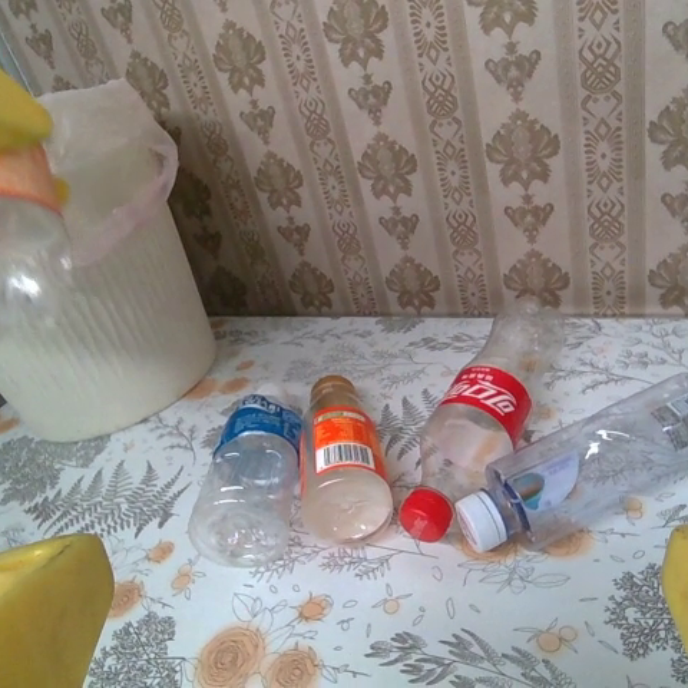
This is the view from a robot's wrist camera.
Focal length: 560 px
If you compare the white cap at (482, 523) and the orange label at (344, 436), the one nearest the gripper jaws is the white cap.
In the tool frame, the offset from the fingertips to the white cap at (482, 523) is 6 centimeters to the right, 15 centimeters down and 17 centimeters forward.
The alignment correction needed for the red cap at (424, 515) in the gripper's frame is 3 centimeters to the right and 16 centimeters down.
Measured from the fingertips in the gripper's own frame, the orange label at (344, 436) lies 2 centimeters to the left, 14 centimeters down and 24 centimeters forward.
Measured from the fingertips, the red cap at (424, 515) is 24 centimeters away.
